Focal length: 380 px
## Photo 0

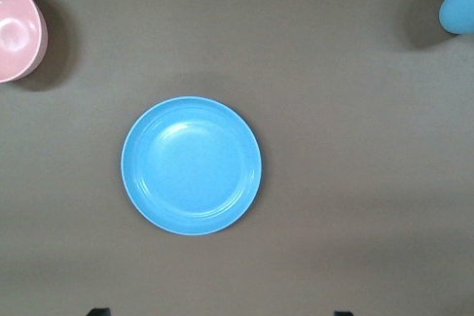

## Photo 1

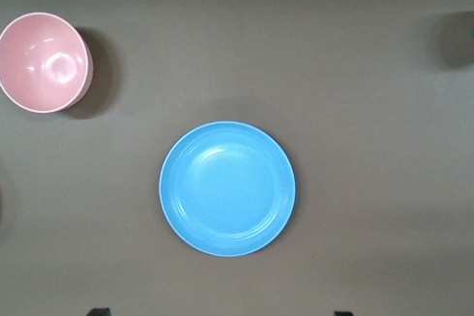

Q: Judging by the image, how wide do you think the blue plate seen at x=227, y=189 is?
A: 0.202 m
